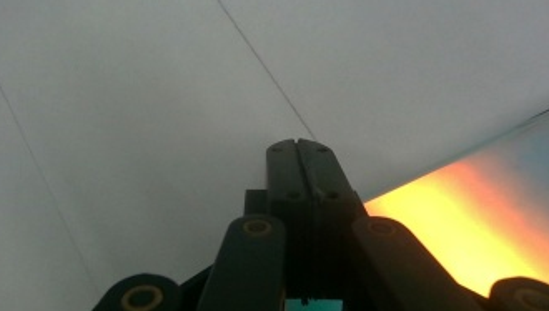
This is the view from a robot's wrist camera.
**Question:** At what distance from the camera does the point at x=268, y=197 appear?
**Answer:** 80 millimeters.

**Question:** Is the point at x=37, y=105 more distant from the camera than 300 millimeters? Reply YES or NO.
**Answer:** NO.

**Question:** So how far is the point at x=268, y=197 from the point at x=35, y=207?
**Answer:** 101 millimeters.

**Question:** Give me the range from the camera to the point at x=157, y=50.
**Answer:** 138 millimeters.

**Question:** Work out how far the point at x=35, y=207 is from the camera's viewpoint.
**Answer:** 131 millimeters.

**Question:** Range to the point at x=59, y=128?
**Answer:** 135 millimeters.

